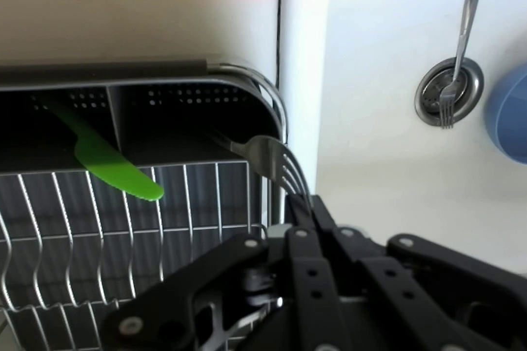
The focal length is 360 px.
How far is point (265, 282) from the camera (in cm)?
12.3
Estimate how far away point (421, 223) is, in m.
0.663
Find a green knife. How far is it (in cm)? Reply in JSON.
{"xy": [112, 163], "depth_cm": 22.3}
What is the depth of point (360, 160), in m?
0.601
